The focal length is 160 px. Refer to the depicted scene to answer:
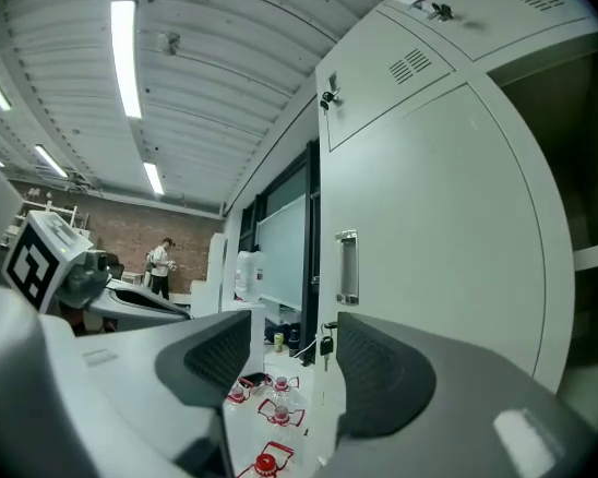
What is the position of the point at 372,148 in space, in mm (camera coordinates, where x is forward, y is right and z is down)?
(224, 115, -138)

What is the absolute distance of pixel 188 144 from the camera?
195.4 centimetres

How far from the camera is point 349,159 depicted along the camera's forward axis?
26.3 centimetres

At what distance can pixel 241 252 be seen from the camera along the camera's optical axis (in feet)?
4.97

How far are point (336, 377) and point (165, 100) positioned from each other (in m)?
2.56

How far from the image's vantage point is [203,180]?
9.843 ft

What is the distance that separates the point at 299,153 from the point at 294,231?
100.5cm

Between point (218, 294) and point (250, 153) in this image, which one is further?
point (218, 294)

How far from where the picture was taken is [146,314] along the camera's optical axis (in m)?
0.11

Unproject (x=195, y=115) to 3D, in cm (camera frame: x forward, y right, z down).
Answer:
(147.4, -123.2, -148.5)

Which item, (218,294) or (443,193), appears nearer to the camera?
(443,193)

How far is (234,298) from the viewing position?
342.0cm

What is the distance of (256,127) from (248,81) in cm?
63.6

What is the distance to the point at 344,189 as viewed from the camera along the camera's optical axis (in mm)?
266

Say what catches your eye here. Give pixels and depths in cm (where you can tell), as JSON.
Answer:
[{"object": "handle", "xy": [346, 269], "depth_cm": 23.8}, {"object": "key", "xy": [326, 345], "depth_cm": 20.7}, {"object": "person", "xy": [163, 266]}]

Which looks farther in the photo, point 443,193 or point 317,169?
point 317,169

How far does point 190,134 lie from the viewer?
1.77 meters

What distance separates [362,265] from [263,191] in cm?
299.6
